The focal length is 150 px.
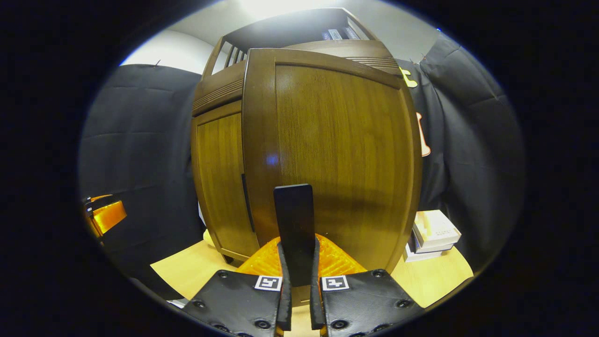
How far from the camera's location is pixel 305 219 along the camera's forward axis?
0.390ft

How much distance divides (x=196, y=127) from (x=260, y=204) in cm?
36.1

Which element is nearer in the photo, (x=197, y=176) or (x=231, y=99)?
(x=231, y=99)

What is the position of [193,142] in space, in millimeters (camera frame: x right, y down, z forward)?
(-302, -92, 335)

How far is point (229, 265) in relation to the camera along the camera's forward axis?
0.426 metres

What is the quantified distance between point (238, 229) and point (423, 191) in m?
1.018

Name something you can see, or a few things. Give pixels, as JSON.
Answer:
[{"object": "door panel", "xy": [337, 154]}]

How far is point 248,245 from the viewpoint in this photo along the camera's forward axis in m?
0.339

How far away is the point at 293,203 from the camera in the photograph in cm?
11.6

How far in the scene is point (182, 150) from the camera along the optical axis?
762mm

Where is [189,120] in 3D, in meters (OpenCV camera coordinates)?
(-0.803, -0.427, 0.805)

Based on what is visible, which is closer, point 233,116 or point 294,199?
point 294,199

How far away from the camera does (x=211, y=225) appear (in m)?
0.365

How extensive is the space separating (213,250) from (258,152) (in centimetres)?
67.2

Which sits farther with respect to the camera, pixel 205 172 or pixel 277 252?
pixel 205 172

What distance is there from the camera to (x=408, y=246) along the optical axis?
0.407 meters

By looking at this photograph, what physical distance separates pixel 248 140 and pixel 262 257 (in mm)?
113

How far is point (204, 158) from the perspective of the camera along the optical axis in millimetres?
331
